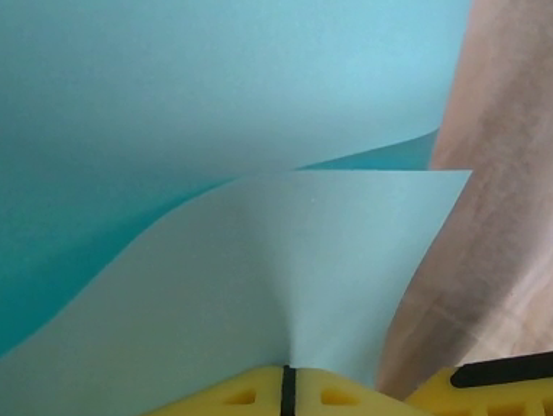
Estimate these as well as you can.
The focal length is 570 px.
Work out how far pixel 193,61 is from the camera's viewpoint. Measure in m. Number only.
0.063
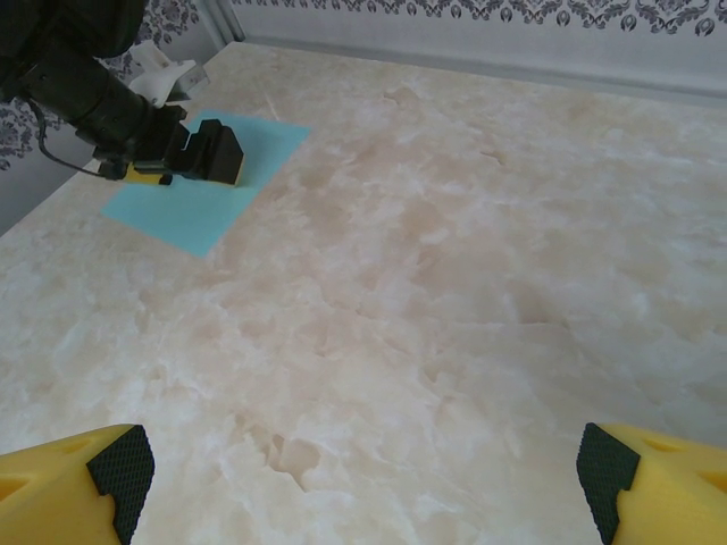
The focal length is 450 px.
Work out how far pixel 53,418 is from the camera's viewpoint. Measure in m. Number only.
0.375
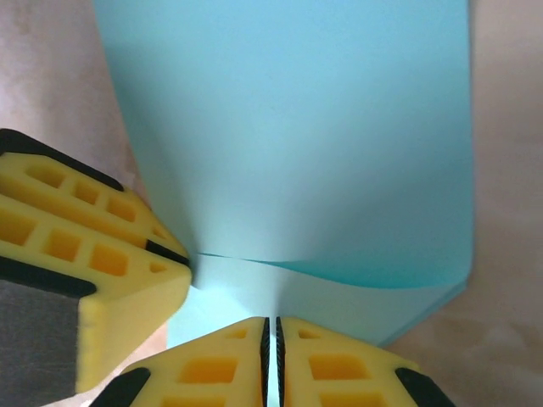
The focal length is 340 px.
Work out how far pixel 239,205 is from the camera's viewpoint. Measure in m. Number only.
0.097
